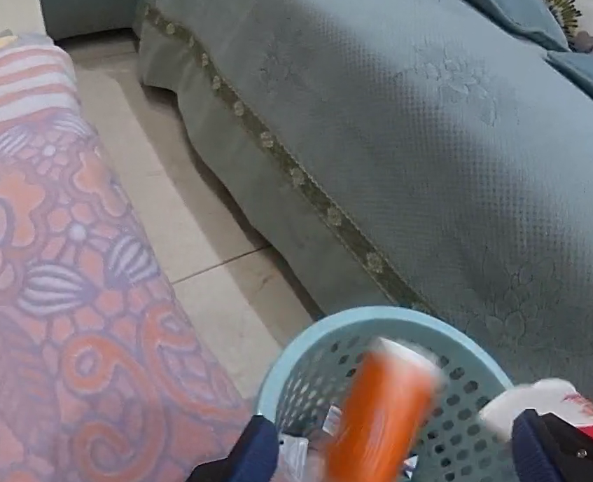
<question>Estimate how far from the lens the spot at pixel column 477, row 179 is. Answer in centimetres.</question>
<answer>About 37.4 centimetres from the camera.</answer>
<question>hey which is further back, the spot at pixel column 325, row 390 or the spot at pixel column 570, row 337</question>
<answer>My answer is the spot at pixel column 325, row 390.</answer>
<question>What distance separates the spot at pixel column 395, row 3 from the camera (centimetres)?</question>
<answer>Around 53.2 centimetres.</answer>
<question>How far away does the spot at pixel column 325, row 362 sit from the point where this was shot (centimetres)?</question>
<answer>I'd estimate 39.9 centimetres.</answer>
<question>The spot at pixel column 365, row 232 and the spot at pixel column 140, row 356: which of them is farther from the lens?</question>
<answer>The more distant is the spot at pixel column 365, row 232.</answer>
